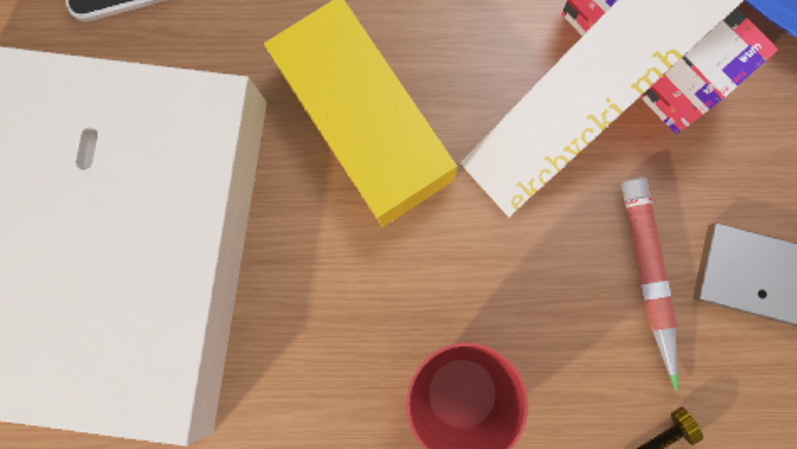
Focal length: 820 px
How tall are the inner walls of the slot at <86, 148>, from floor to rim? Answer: Approximately 0.009 meters.
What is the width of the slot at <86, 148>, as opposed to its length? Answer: Approximately 0.009 meters.
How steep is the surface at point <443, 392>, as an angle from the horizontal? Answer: Approximately 0°.
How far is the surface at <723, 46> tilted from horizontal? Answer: Approximately 0°.
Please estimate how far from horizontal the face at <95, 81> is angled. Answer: Approximately 0°.
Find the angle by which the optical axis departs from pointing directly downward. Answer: Approximately 7°.
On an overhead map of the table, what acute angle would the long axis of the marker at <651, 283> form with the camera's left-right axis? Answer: Approximately 81°.
